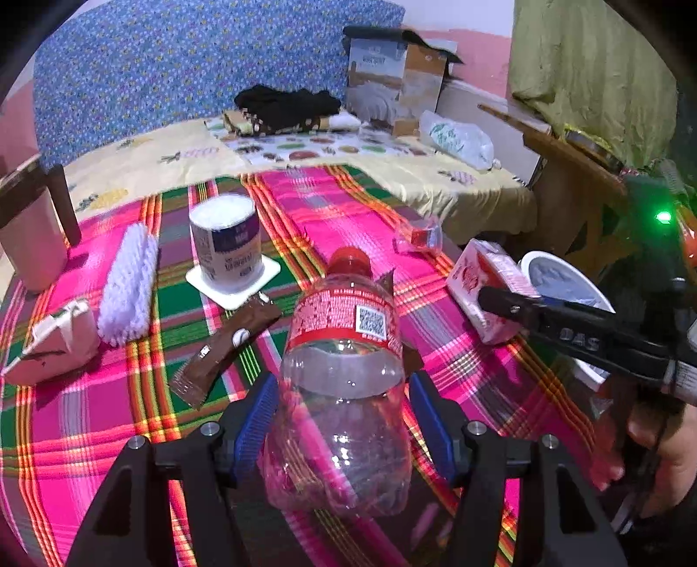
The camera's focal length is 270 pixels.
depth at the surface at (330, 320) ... 114 millimetres
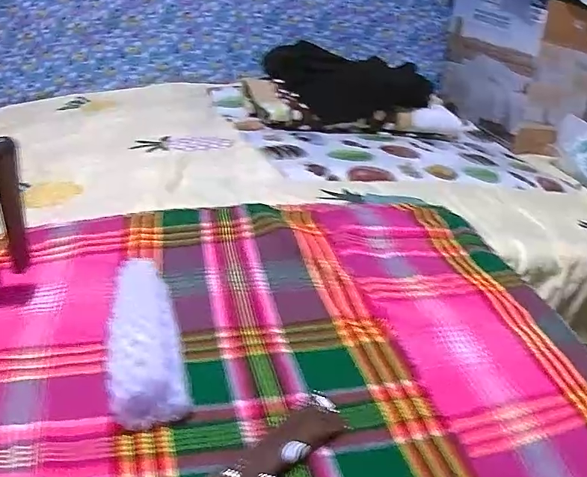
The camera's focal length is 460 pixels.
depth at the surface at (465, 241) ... 420 millimetres
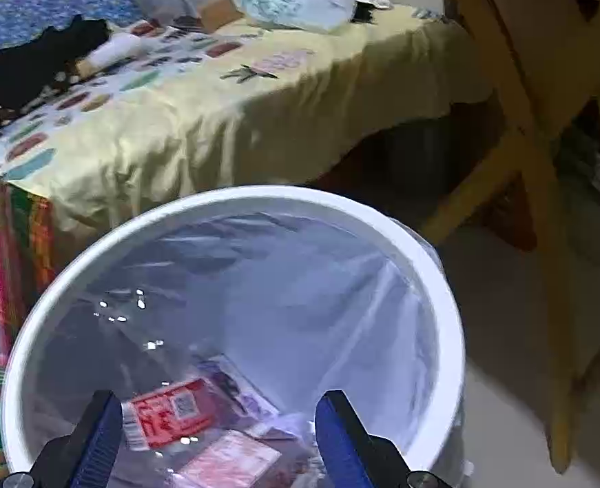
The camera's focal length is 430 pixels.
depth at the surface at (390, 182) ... 1048 millimetres
